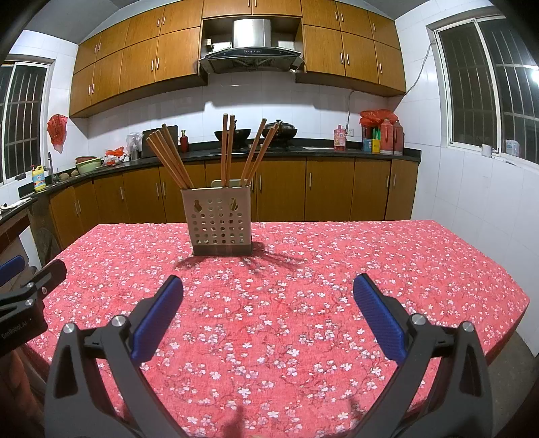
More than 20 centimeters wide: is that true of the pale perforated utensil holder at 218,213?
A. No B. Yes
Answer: A.
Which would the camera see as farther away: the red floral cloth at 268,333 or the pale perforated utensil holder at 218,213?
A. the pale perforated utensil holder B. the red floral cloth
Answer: A.
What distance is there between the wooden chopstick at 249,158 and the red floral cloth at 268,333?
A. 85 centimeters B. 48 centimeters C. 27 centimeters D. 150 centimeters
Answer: C.
